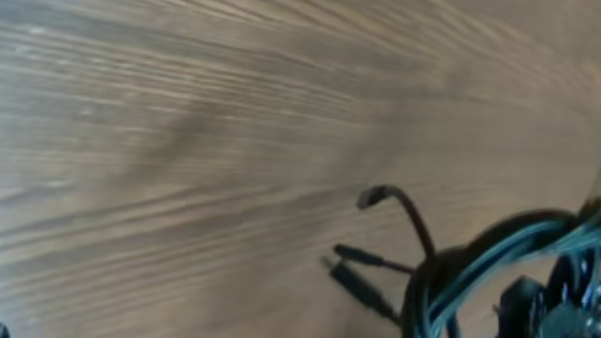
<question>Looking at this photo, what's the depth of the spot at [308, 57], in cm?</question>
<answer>I'd estimate 38.6 cm.</answer>
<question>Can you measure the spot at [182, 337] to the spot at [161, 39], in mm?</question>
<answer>Looks like 216 mm.</answer>
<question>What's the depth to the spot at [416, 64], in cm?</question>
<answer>The camera is 47.5 cm from the spot at [416, 64].</answer>
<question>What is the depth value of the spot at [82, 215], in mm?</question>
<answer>It's roughly 317 mm from the lens.</answer>
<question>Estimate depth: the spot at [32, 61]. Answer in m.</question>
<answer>Approximately 0.266 m.</answer>
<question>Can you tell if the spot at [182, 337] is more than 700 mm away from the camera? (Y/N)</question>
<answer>N</answer>
